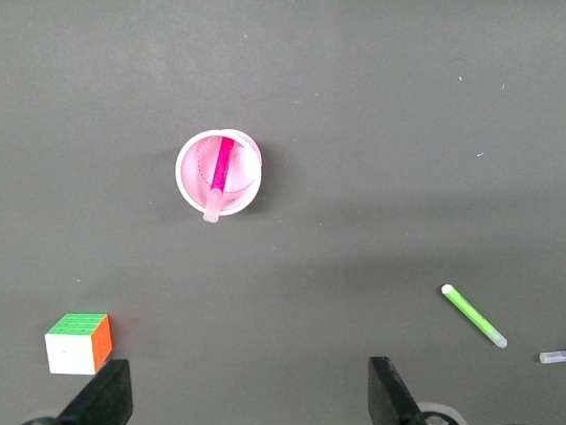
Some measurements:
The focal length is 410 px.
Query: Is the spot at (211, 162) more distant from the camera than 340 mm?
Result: yes
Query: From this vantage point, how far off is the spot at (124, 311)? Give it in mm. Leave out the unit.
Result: 572
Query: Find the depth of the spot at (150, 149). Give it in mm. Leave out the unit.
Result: 518
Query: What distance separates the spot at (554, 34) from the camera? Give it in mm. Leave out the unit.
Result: 490
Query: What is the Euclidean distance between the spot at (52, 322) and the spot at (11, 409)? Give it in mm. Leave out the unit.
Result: 178
